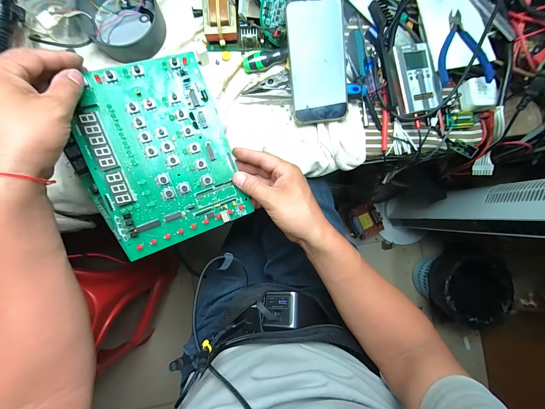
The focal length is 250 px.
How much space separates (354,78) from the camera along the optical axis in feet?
1.253

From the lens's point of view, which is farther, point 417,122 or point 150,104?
point 417,122

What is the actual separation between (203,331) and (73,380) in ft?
0.705

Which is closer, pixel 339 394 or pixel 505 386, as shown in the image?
pixel 339 394

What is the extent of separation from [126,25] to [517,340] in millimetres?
1648

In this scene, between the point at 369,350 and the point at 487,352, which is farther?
the point at 487,352

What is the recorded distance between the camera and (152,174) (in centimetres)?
30.0

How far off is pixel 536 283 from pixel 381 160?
3.757 ft

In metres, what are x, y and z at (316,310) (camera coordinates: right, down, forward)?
(0.066, 0.159, 0.372)

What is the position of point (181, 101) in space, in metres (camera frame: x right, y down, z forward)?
(-0.113, -0.128, 0.309)

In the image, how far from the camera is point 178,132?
0.307m

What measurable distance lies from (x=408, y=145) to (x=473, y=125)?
114 mm

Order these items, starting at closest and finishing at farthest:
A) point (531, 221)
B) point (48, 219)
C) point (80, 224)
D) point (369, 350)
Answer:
point (48, 219), point (369, 350), point (80, 224), point (531, 221)

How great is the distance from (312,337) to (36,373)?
0.280 meters

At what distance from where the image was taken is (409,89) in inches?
14.42

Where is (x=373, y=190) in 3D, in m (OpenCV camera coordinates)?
(0.364, -0.049, 0.891)

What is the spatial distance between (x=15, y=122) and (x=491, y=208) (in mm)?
844

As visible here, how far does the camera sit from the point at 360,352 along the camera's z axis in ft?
1.163

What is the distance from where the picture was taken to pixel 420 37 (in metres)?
0.380

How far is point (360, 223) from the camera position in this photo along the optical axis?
0.937 m

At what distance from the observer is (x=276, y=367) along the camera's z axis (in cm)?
29.9

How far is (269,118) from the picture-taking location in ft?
1.248

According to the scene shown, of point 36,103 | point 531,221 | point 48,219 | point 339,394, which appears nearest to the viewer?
point 36,103
